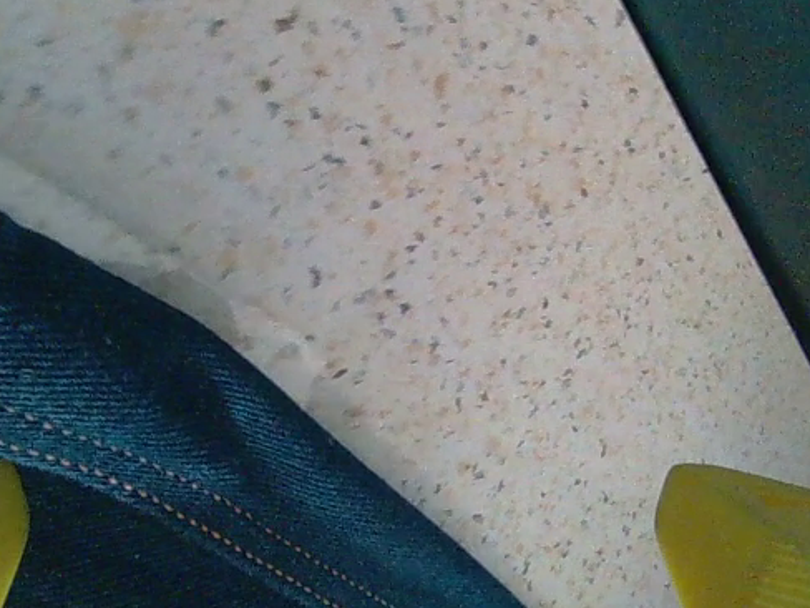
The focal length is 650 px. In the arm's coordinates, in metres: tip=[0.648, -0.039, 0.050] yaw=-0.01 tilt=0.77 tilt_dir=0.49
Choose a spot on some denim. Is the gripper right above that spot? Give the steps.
Denim: pixel (206, 524)
Where the gripper would land: (219, 425)
Offset right in the image ~ -0.003 m
Offset up in the image ~ -0.019 m
Image right, in the arm's axes = (cos(yaw), sin(yaw)) = (cos(-0.01), sin(-0.01)) = (1.000, -0.010)
Image up, in the arm's axes = (-sin(yaw), cos(yaw)) = (0.010, 1.000)
Move = offset right * image right + offset up * image up = -0.003 * (1.000, -0.010) + (-0.019) * (0.010, 1.000) = (-0.003, -0.019) m
Target = tip + move = (0.648, -0.039) + (-0.003, -0.019) = (0.645, -0.058) m
Length of the move = sqrt((-0.003)**2 + (-0.019)**2) = 0.019 m
Lined up (within 0.02 m)? 0.019 < 0.02, so yes
